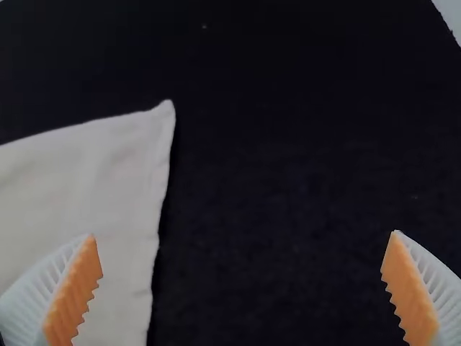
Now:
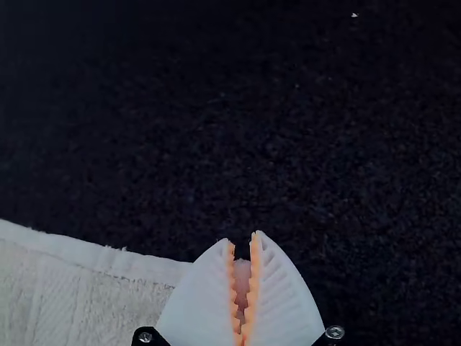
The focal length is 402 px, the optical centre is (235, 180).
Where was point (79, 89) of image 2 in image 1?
[89, 75]
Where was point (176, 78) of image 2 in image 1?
[135, 63]
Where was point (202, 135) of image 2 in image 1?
[147, 78]
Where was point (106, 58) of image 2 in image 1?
[100, 62]
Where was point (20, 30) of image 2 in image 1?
[39, 59]
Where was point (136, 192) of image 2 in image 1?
[123, 100]
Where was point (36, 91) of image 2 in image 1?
[64, 82]
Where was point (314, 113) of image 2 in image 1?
[188, 62]
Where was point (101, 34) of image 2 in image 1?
[95, 53]
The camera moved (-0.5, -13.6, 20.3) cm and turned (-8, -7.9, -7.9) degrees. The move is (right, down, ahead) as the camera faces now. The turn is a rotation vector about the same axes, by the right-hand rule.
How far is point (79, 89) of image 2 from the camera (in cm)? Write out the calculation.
Match in image 1: (89, 75)
Lens distortion: too large to triangulate
Depth ≈ 17.8 cm
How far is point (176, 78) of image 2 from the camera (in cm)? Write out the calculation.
Match in image 1: (135, 63)
Lens distortion: too large to triangulate
Depth ≈ 16.0 cm
